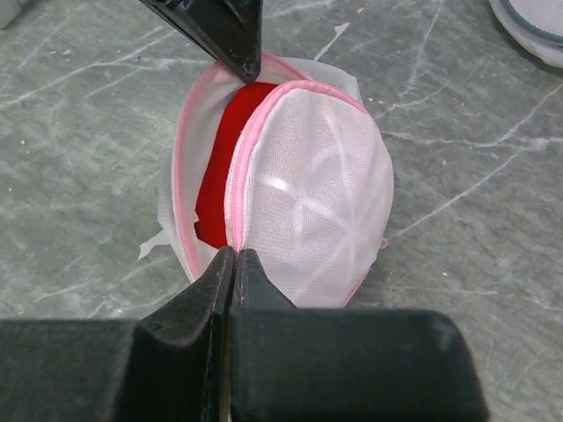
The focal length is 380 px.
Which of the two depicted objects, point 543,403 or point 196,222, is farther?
point 543,403

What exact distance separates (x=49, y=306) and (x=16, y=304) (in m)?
0.025

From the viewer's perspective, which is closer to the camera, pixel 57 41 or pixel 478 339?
pixel 478 339

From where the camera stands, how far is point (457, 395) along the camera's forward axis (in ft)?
0.100

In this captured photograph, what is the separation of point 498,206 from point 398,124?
0.389 feet

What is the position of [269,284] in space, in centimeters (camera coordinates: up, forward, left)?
(-2.0, 10.3, 0.3)

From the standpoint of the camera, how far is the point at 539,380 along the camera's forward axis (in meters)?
0.318

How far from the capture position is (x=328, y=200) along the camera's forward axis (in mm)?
189

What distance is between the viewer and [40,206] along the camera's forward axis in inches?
11.86

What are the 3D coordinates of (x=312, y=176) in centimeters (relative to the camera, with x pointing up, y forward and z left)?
(1.7, 18.4, -1.4)

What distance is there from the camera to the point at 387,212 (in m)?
0.231

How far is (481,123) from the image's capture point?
1.301 ft

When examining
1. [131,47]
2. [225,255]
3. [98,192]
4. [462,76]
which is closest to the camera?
[225,255]

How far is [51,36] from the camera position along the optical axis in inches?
14.01

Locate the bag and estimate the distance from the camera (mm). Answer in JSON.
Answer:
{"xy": [314, 194], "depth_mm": 184}

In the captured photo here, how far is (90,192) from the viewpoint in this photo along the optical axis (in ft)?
1.021

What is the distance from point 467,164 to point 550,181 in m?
0.083

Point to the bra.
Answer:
[223,167]

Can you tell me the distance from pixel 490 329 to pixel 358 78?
0.850ft
